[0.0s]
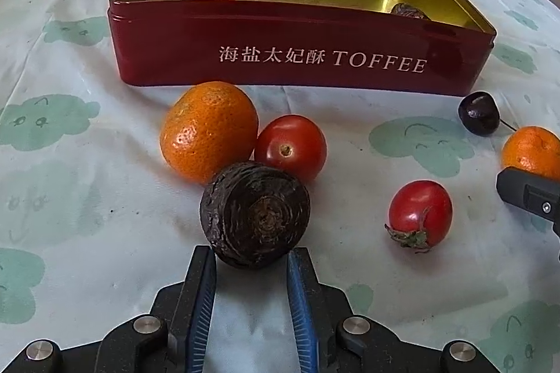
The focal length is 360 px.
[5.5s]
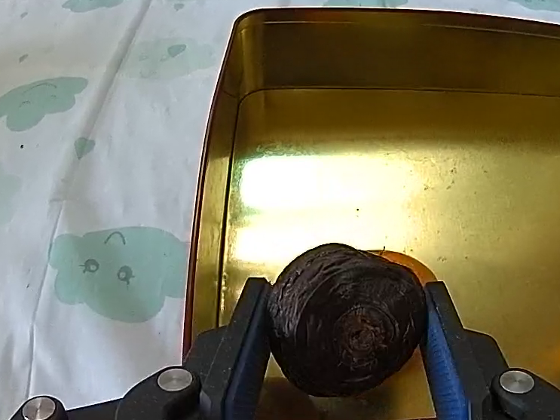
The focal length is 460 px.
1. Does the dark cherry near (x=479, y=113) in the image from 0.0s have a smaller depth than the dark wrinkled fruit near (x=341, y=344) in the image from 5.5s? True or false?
False.
